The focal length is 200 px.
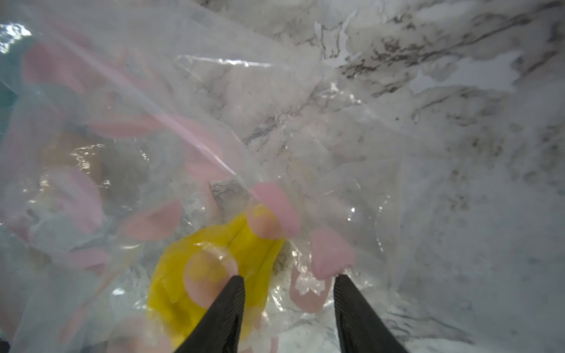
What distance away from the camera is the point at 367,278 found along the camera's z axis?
104 mm

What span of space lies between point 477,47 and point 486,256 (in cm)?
7.5

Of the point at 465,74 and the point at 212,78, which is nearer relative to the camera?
the point at 465,74

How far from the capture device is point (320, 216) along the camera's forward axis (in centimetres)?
11.2

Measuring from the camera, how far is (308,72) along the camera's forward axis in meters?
0.105

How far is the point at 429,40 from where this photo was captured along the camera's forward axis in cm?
7.9

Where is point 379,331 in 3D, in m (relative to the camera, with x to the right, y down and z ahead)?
(0.031, 0.047, 0.063)

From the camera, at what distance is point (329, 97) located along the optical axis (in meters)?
0.101

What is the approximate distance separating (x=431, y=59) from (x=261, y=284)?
126mm

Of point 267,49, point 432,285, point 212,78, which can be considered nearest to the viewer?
point 432,285

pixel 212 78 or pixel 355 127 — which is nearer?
pixel 355 127

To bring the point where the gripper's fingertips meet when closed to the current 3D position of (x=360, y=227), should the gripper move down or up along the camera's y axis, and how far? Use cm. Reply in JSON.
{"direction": "up", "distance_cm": 2.6}

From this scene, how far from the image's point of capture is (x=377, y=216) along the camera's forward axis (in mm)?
97

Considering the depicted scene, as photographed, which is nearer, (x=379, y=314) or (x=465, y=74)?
(x=465, y=74)

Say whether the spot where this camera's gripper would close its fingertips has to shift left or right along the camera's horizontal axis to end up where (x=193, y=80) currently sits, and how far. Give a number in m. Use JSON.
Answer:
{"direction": "left", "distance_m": 0.067}

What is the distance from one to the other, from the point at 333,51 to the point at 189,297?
13.5cm

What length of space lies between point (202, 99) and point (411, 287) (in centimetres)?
16.4

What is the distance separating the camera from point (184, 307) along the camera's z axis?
98 millimetres

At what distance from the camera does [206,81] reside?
5.51 inches

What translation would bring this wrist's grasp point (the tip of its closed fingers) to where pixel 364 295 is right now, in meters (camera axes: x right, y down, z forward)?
(0.042, 0.009, 0.010)

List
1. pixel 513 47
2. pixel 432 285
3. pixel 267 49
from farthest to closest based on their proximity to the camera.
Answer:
pixel 267 49 → pixel 432 285 → pixel 513 47

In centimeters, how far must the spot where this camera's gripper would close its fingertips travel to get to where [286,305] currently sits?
4.7

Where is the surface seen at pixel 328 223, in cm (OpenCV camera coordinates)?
(2.5, 2.5, 11.0)

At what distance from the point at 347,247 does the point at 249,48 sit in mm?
122

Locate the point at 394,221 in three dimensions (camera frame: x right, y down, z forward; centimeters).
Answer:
(5.3, 2.0, 9.4)

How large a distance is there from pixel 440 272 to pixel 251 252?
8.8cm

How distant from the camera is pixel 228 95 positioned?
13.3cm
